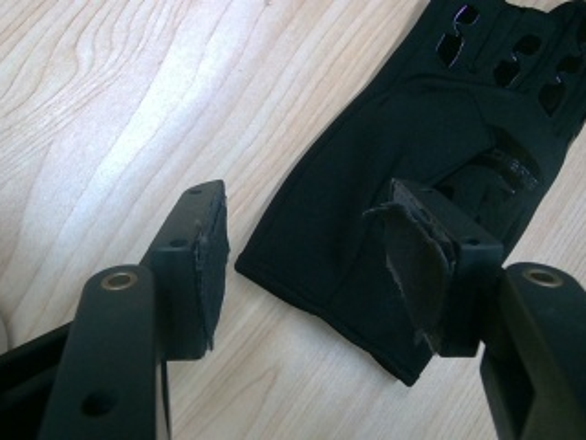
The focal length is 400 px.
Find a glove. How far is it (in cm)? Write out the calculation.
Pixel: (460, 123)
Opposite edges: (356, 98), (529, 215)
Size in pixels = √((529 - 356)² + (215 - 98)²) = 209 px
Real size ≈ 9.5 cm
Distance = focal length · real size / size in pixels = 400 · 9.5 / 209 = 18.2 cm
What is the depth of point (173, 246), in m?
0.081
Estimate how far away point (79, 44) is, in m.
0.180
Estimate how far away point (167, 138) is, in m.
0.177
